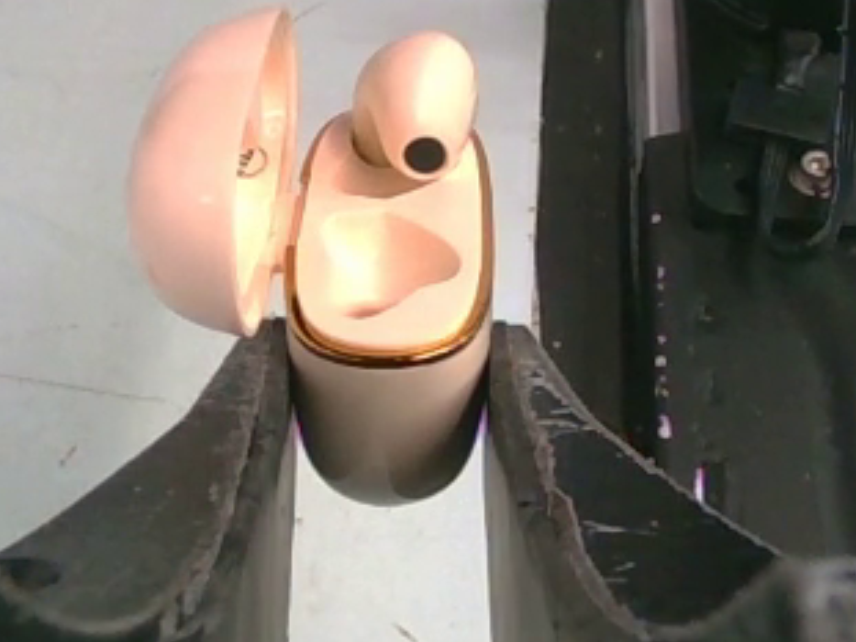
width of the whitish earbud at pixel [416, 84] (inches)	0.6
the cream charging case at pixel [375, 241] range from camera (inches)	5.2
